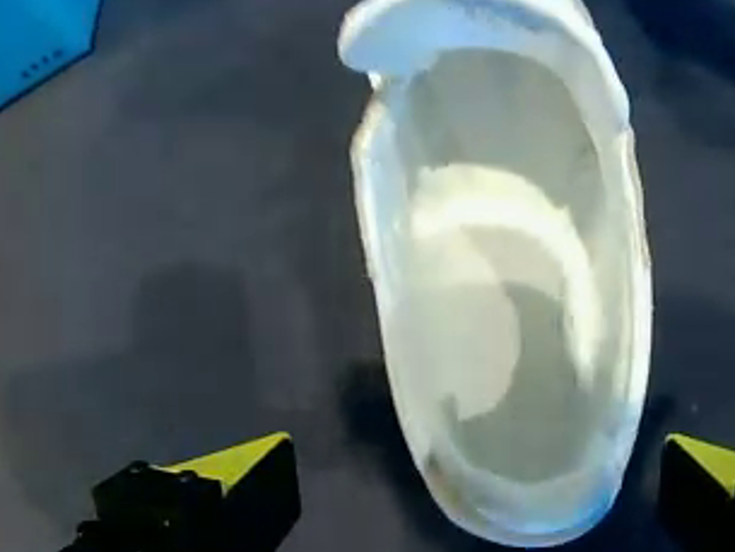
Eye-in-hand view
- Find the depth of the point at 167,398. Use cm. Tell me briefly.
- Measured from the camera, the point at 167,398 is 26.9 cm away.
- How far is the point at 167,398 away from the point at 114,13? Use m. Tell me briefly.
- Going straight from the point at 167,398 to the point at 114,13 covers 0.292 m.
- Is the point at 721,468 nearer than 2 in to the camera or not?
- no
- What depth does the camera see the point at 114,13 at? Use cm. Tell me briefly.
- The point at 114,13 lies at roughly 33.2 cm from the camera.
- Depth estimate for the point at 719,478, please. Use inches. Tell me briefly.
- The range from the camera to the point at 719,478 is 2.6 in.
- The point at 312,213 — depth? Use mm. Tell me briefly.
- Relative to the camera, the point at 312,213 sits at a depth of 263 mm.
